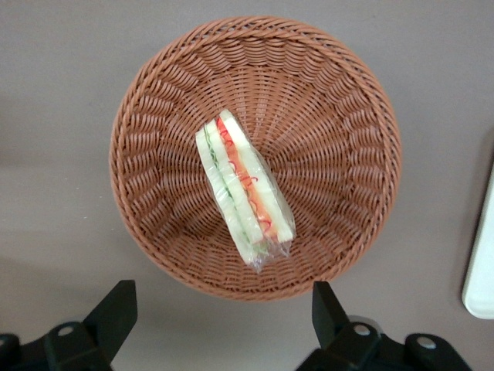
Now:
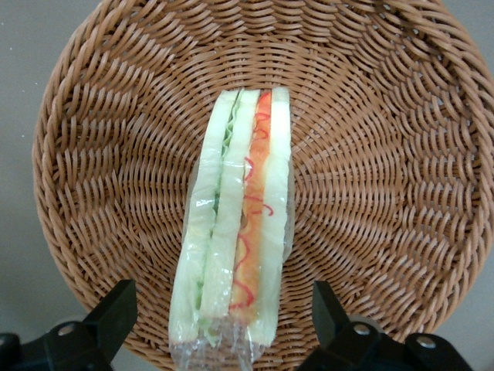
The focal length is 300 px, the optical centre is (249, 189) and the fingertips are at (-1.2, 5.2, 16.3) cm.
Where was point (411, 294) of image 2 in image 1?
[365, 209]
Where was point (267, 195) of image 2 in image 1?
[249, 172]
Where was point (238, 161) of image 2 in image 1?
[226, 165]
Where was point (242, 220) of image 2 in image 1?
[246, 192]
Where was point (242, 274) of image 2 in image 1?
[260, 216]
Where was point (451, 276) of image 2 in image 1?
[383, 189]
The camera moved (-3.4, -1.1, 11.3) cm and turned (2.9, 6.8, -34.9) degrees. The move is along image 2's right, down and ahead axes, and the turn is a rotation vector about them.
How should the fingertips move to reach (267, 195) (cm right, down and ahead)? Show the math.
Match in image 1: (249, 172)
Lens distortion: small
Without the rotation = (249, 172) rotated by (-2.9, -6.8, 34.9) degrees = (221, 179)
Parallax in x = 221 − 267 = -46 px
Pixels from centre = 221 − 249 = -28 px
Depth = (focal length × move right − pixels from centre × move ahead) ÷ parallax = (300 × (-3.4) − (-28) × 11.3) ÷ (-46) = (-1020 − (-316.4)) ÷ (-46) = -703.6 ÷ (-46) = 15.3 cm
Right of the camera = (x − centre x) × depth ÷ focal length = (267 − 249) × 15.3 ÷ 300 = 0.9 cm
Down from the camera = (y − centre y) × depth ÷ focal length = (195 − 189) × 15.3 ÷ 300 = 0.3 cm
Offset = (right, down, depth) − fingertips = (0.9, 0.3, 15.3) − (-1.2, 5.2, 16.3) = (2.1, -4.9, -1.0) cm
Is that point where the fingertips would close? no
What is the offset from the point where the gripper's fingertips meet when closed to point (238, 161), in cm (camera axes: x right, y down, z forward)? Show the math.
Match in image 1: (226, 165)
Lens distortion: small
Without the rotation = (226, 165) rotated by (-2.9, -6.8, 34.9) degrees = (206, 160)
Parallax in x = 206 − 238 = -32 px
Pixels from centre = 206 − 249 = -43 px
Depth = (focal length × move right − pixels from centre × move ahead) ÷ parallax = (300 × (-3.4) − (-43) × 11.3) ÷ (-32) = (-1020 − (-485.9)) ÷ (-32) = -534.1 ÷ (-32) = 16.7 cm
Right of the camera = (x − centre x) × depth ÷ focal length = (238 − 249) × 16.7 ÷ 300 = -0.6 cm
Down from the camera = (y − centre y) × depth ÷ focal length = (161 − 189) × 16.7 ÷ 300 = -1.6 cm
Offset = (right, down, depth) − fingertips = (-0.6, -1.6, 16.7) − (-1.2, 5.2, 16.3) = (0.6, -6.8, 0.4) cm
Is that point where the fingertips would close? no
